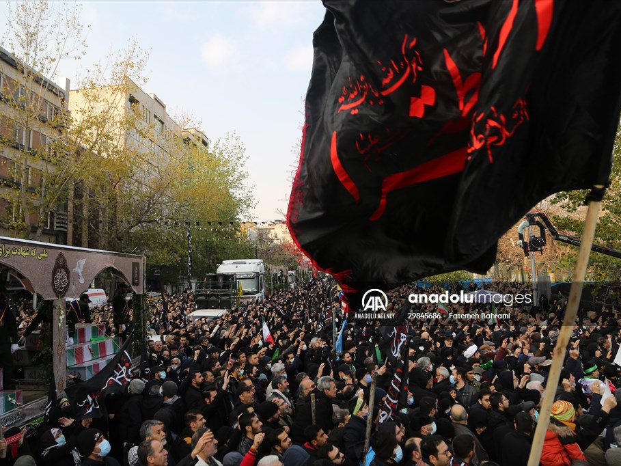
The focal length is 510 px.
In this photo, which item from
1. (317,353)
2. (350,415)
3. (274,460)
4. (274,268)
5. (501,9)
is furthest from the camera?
(274,268)

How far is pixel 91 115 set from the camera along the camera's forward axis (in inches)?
820

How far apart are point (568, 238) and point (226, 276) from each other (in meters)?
20.7

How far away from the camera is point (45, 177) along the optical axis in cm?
1987

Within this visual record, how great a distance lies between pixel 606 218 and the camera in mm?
16914

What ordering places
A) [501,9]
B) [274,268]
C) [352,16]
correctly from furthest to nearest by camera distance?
[274,268] > [352,16] > [501,9]

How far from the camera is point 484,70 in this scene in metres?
2.14

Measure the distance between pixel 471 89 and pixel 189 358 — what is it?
8741mm

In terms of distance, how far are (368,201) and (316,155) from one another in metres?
0.40

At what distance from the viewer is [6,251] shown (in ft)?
24.4

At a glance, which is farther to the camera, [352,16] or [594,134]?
[352,16]

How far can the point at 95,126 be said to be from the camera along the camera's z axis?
2140cm

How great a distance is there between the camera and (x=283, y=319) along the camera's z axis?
726 inches

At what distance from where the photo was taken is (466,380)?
26.3ft

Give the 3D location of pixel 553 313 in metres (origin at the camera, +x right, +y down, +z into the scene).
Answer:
(9.47, 3.14, 20.10)

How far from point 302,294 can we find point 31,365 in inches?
924

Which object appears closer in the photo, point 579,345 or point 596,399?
point 596,399

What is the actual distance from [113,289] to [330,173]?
3040cm

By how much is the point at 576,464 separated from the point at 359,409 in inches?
97.7

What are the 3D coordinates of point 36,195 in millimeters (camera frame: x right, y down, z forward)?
(-10956, -1515, 19924)

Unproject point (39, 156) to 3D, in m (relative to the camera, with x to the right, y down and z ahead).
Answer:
(-11.20, -3.18, 20.64)

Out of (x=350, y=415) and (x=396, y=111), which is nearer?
(x=396, y=111)

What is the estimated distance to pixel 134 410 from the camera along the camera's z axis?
21.8ft
